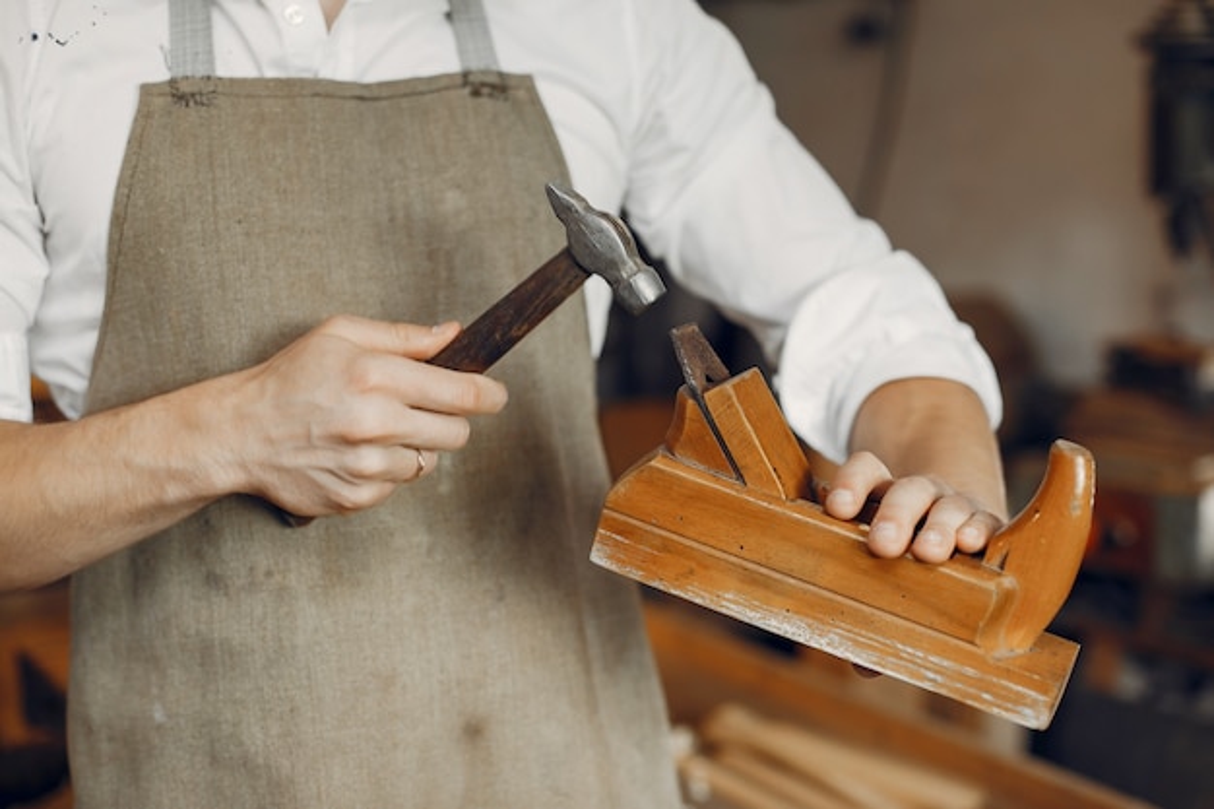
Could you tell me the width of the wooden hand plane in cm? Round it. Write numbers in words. Six centimetres.
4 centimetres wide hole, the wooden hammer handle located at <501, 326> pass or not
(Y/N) Y.
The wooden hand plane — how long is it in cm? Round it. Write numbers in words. Twenty-four centimetres.
